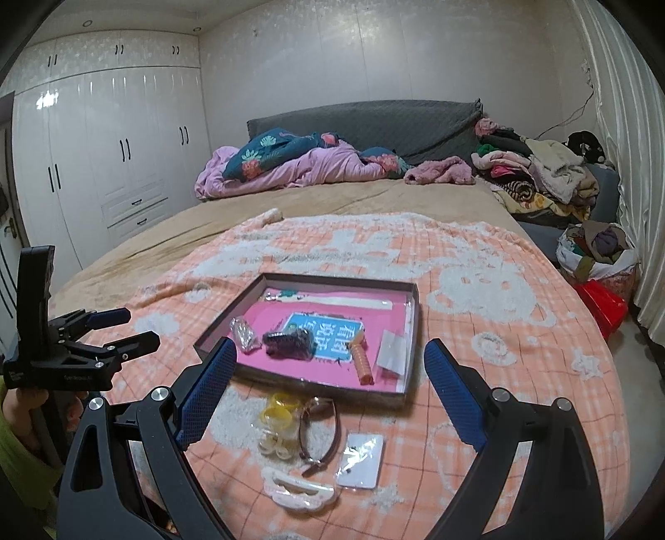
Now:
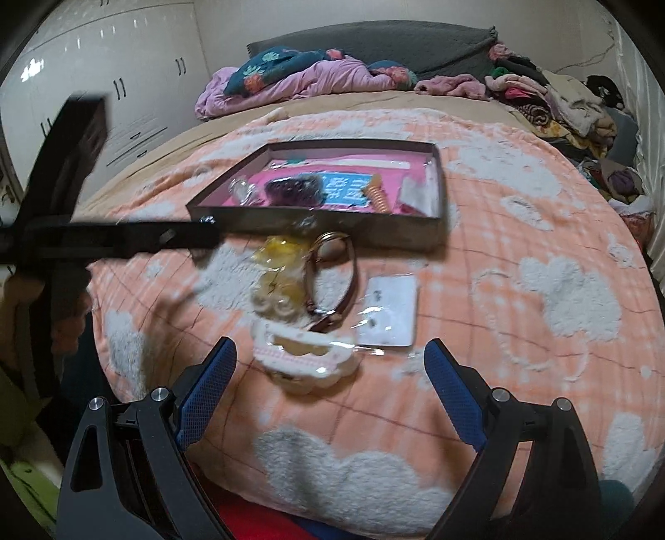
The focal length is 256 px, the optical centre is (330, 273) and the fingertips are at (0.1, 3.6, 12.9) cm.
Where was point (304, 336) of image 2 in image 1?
[299, 483]
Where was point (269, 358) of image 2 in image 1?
[275, 495]
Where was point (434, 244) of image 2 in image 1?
[402, 406]
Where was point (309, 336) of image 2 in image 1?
[303, 483]
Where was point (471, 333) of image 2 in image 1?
[421, 476]
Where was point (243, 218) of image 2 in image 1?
[246, 371]
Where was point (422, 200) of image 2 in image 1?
[397, 359]
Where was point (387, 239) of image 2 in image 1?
[364, 401]
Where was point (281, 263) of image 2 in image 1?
[280, 425]
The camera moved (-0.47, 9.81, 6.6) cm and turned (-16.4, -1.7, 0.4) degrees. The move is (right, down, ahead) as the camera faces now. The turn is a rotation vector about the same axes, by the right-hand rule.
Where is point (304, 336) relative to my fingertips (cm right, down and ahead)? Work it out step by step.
Match in image 1: (299, 483)
Lens distortion: too large to triangulate
Estimated depth ≈ 16.2 cm
Right of the camera = (x − centre x) × depth / focal length = (304 − 330) × 16.2 / 256 = -1.6 cm
Down from the camera = (y − centre y) × depth / focal length = (336 − 273) × 16.2 / 256 = 4.0 cm
From the fingertips = (right, down, depth) − fingertips = (-1.6, 4.0, 16.2) − (0.1, 3.6, 12.9) = (-1.7, 0.4, 3.3) cm
Between the fingers? no
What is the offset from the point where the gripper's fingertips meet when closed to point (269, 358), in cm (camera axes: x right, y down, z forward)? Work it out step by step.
Match in image 1: (275, 495)
Lens distortion: too large to triangulate
Estimated depth ≈ 15.6 cm
Right of the camera ≈ -4.0 cm
Down from the camera ≈ 5.6 cm
From the fingertips = (right, down, depth) − fingertips = (-4.0, 5.6, 15.6) − (0.1, 3.6, 12.9) = (-4.1, 2.0, 2.7) cm
Between the fingers? no
